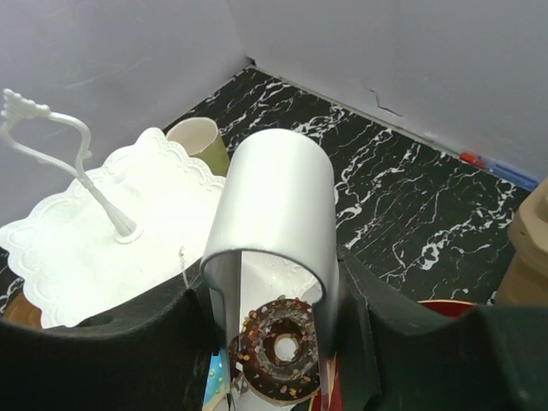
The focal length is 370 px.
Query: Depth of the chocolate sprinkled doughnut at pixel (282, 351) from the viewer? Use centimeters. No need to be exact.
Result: 12
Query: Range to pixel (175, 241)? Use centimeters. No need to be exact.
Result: 26
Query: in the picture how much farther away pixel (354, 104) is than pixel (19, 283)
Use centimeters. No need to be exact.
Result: 10
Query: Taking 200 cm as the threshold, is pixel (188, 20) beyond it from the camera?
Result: No.
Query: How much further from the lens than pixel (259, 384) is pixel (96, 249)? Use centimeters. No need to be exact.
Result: 16
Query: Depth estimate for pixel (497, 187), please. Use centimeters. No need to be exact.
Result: 53
